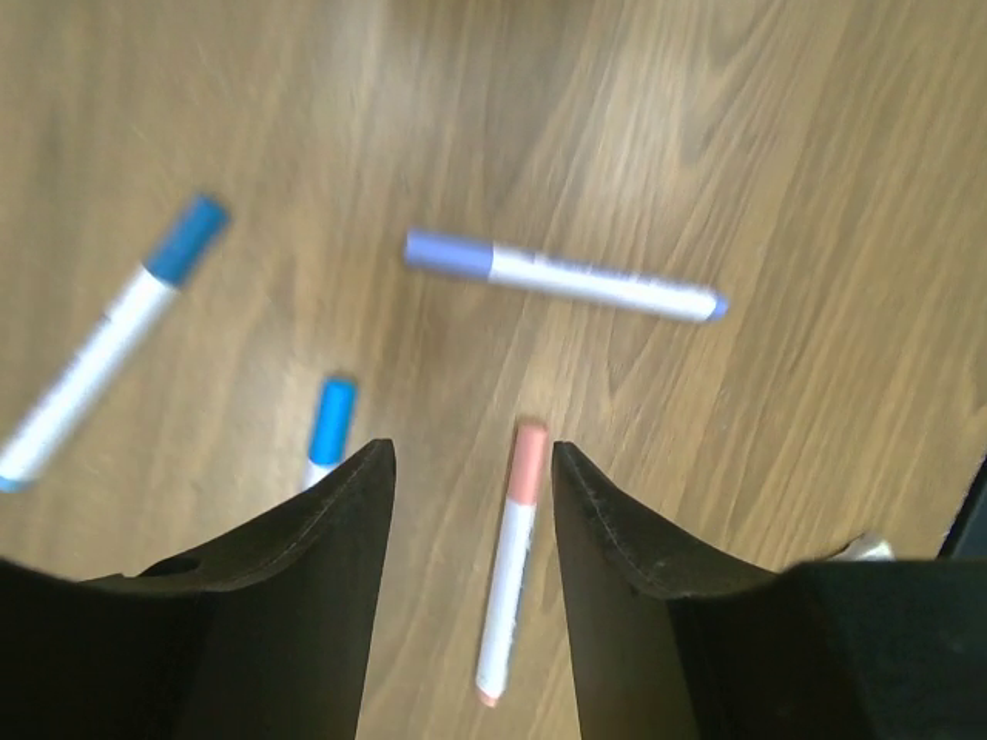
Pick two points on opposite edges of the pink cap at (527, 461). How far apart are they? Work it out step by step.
True span ≈ 3.3 cm
Endpoints: (521, 504), (534, 422)
Span in pixels = √((534 - 521)² + (504 - 422)²) = 83 px
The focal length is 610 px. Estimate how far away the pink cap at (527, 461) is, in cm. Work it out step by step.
Distance = focal length · true span / span in pixels = 610 · 3.3 / 83 = 24.3 cm
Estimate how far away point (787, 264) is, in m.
0.241
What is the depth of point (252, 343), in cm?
21.6
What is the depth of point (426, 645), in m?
0.254
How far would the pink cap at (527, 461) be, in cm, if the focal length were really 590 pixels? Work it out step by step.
Distance = focal length · true span / span in pixels = 590 · 3.3 / 83 = 23.5 cm
